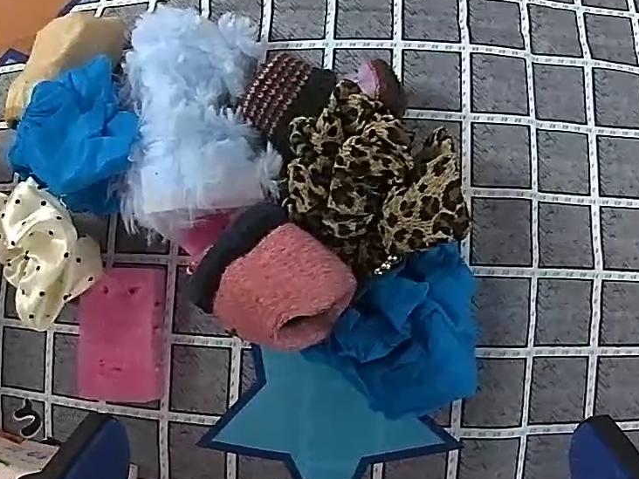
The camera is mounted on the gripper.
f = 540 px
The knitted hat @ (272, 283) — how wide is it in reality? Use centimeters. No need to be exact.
6

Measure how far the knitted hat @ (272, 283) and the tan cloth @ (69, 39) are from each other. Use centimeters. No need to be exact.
18

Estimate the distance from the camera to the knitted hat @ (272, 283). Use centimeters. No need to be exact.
21

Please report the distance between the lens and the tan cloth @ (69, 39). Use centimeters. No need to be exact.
25

